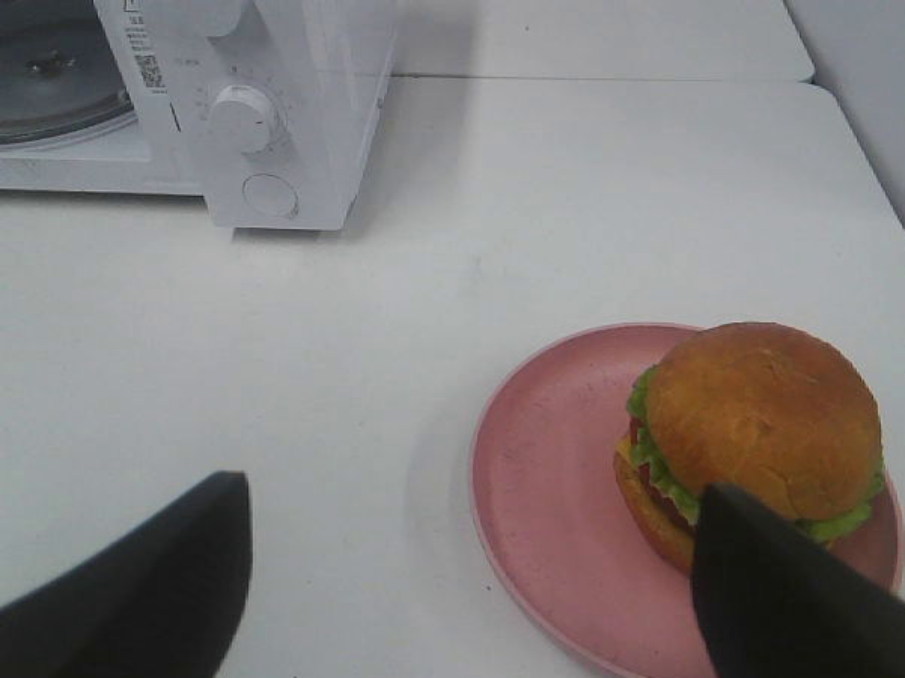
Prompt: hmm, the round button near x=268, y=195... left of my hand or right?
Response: Hmm, left.

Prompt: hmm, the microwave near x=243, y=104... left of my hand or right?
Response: Hmm, left.

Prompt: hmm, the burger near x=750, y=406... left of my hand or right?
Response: Hmm, right.

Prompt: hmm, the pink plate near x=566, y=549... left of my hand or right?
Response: Hmm, right.

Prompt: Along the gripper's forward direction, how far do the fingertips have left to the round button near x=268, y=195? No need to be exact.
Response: About 15 in along the axis.

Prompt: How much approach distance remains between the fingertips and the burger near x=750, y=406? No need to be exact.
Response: Estimated 7 in.

